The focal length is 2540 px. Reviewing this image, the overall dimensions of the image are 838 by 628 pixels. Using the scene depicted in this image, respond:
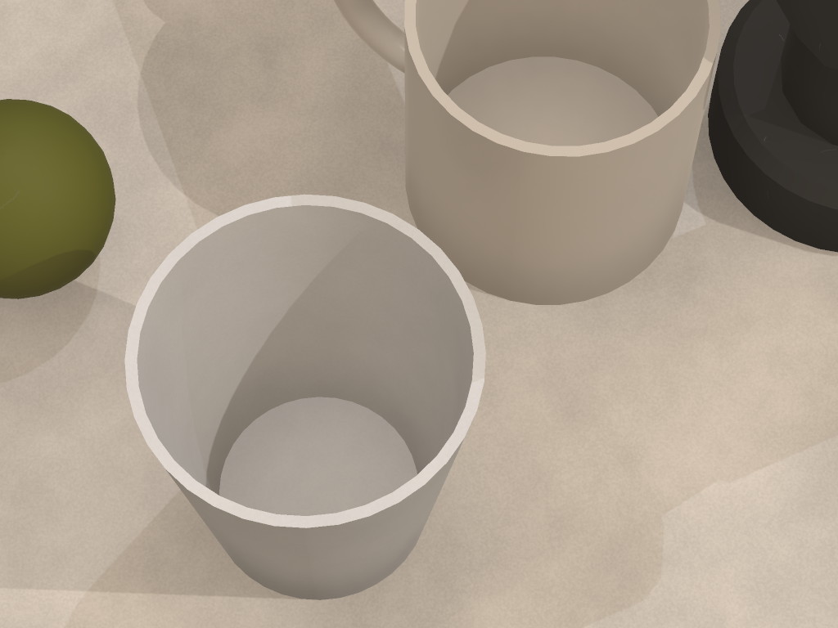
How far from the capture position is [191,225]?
74.8 centimetres

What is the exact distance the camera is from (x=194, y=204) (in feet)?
2.464

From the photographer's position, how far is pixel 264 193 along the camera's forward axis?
75.2 cm

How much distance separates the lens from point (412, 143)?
2.320 feet

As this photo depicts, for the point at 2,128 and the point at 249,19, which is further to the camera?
the point at 249,19

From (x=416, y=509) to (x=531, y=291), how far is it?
11.4cm

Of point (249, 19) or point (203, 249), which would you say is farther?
point (249, 19)

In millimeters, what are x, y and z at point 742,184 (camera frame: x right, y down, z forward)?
(94, -38, 738)

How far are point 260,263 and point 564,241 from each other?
9.1 cm

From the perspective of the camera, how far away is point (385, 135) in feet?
2.494

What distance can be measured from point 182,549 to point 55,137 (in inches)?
4.72

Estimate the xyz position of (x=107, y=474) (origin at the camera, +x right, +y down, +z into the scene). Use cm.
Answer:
(-8.8, 4.5, 71.7)

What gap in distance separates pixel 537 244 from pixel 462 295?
7.7 cm

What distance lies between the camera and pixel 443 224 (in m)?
0.720

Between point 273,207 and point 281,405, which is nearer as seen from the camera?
point 273,207

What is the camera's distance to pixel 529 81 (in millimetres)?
763

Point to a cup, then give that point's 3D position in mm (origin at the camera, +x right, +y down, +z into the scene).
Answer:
(308,386), at (-31, 20, 717)

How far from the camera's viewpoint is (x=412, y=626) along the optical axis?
0.700 meters
